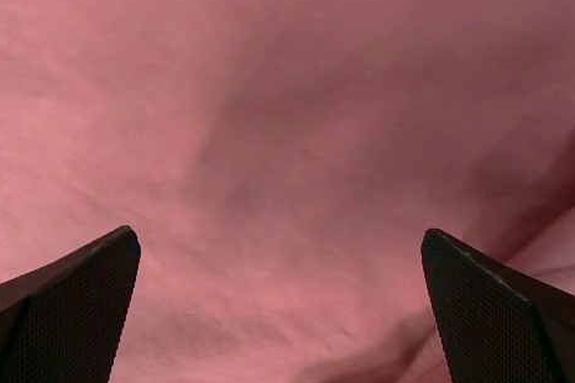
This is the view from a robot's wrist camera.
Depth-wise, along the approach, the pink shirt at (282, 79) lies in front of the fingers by 4.2 cm.
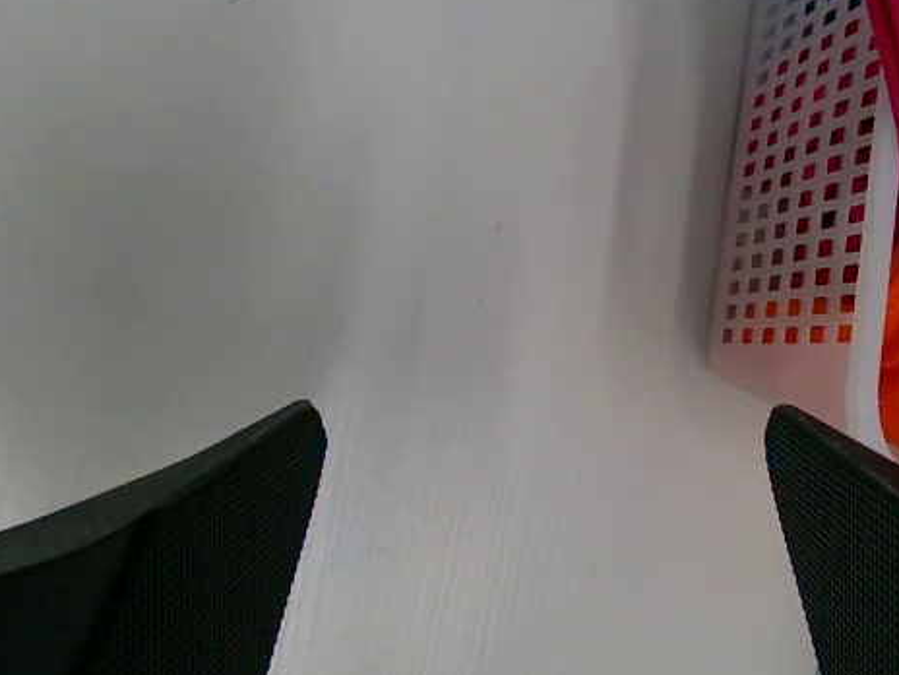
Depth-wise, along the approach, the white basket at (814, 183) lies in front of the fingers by 14.0 cm.
